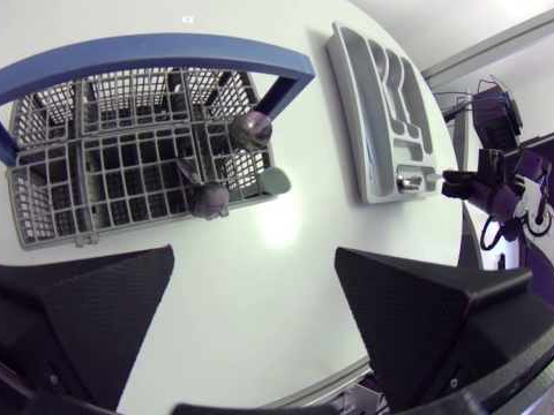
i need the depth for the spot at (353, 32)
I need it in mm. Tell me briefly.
The distance from the camera to the spot at (353, 32) is 440 mm.

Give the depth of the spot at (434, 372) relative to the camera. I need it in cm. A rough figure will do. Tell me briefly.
The depth of the spot at (434, 372) is 4 cm.

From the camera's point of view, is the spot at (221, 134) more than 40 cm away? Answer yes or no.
No

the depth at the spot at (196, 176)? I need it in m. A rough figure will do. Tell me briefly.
The spot at (196, 176) is at a depth of 0.19 m.

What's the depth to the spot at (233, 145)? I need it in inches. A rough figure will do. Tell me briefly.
The depth of the spot at (233, 145) is 8 in.

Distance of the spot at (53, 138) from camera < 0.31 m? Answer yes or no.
Yes

